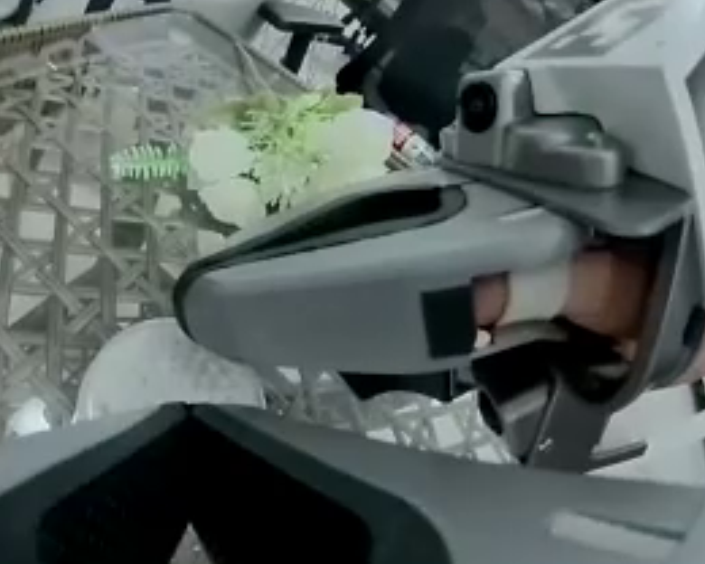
estimated depth of the spot at pixel (x=85, y=155) (cm): 23.1
estimated depth of the spot at pixel (x=454, y=166) (cm): 15.8
depth of the spot at pixel (x=405, y=332) (cm): 10.6
the spot at pixel (x=367, y=307) z distance from camera (cm): 10.3
the spot at pixel (x=473, y=288) depth estimate (cm): 10.5
